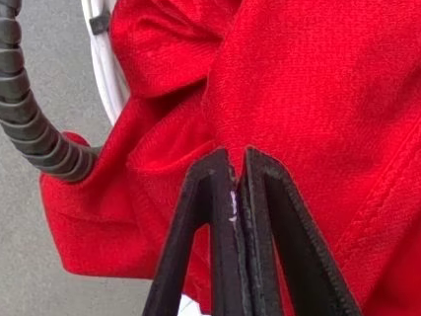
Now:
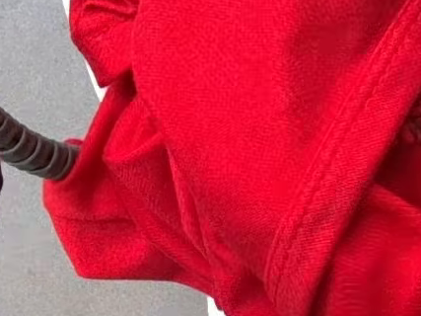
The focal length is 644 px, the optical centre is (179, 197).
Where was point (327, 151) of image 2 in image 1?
[391, 193]
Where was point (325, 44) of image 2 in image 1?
[397, 97]
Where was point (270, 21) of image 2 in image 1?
[353, 69]
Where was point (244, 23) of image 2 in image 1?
[329, 66]
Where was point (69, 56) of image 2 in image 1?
out of view
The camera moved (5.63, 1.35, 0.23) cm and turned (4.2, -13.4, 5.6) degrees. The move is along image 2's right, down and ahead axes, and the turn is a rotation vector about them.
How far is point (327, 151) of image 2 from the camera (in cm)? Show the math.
Same point in image 1: (391, 193)
Lens distortion: small
With the camera's turn undone = (391, 193) rotated by (-4.2, 13.4, -5.6) degrees = (576, 212)
Parallax in x = 576 - 327 = 249 px
Pixels from centre = 576 - 179 = 397 px
Depth = (focal length * move right - pixels from centre * move ahead) / parallax = (644 * 5.63 - 397 * 0.23) / 249 = (3625.72 - 91.31) / 249 = 3534.41 / 249 = 14.2 cm
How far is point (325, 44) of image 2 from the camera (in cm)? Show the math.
Same point in image 1: (397, 97)
Lens distortion: small
With the camera's turn undone = (397, 97) rotated by (-4.2, 13.4, -5.6) degrees = (569, 106)
Parallax in x = 569 - 325 = 244 px
Pixels from centre = 569 - 179 = 390 px
Depth = (focal length * move right - pixels from centre * move ahead) / parallax = (644 * 5.63 - 390 * 0.23) / 244 = (3625.72 - 89.7) / 244 = 3536.02 / 244 = 14.5 cm
